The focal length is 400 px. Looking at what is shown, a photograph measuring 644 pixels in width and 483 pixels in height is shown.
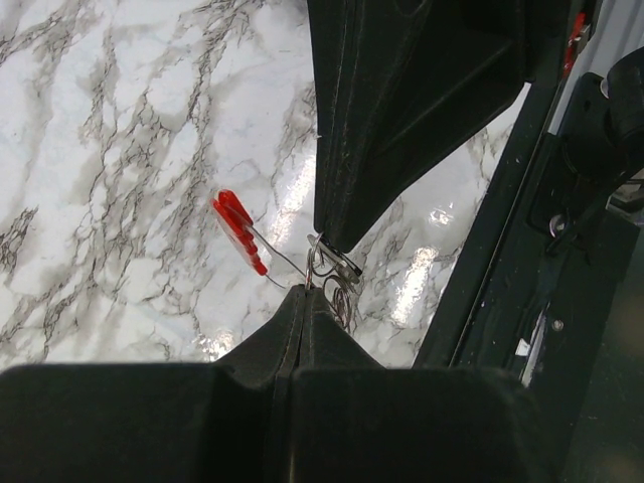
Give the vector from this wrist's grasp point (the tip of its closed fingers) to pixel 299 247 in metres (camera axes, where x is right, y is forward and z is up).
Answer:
(-0.018, 0.227, 0.018)

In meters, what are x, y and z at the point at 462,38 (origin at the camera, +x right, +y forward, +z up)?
(0.039, 0.112, 0.059)

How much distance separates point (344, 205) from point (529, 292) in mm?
336

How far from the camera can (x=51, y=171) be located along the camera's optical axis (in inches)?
14.56

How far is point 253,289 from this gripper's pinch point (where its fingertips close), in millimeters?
224

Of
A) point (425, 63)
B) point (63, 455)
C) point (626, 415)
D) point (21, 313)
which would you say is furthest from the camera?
point (626, 415)

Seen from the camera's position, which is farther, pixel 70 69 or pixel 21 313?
pixel 70 69

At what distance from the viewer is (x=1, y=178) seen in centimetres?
36.4

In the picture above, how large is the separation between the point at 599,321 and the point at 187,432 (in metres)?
0.46

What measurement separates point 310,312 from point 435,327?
28.6 centimetres

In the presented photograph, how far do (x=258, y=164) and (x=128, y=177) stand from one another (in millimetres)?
124

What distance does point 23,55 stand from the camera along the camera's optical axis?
0.39m

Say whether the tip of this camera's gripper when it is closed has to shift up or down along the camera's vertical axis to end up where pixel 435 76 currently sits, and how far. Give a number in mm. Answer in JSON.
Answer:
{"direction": "up", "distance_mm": 67}

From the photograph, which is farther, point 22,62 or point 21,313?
point 22,62

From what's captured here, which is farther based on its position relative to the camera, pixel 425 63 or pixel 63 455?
pixel 425 63

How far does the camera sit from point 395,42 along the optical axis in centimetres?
8.9

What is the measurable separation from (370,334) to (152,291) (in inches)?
8.00

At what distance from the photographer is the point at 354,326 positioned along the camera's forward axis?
0.36 metres

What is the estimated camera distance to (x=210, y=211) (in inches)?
14.78

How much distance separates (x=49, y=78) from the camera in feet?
1.27

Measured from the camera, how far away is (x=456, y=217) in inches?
15.59

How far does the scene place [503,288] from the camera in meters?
0.39

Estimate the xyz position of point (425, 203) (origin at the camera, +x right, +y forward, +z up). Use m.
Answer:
(0.101, 0.396, 0.043)

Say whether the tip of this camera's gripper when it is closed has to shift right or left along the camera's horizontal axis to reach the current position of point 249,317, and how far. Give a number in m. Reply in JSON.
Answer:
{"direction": "left", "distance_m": 0.062}

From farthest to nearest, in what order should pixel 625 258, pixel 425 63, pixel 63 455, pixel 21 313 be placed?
pixel 625 258, pixel 21 313, pixel 425 63, pixel 63 455

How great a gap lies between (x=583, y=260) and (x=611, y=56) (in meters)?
0.25

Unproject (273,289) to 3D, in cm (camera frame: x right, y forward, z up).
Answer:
(-4.8, 36.6, -4.0)
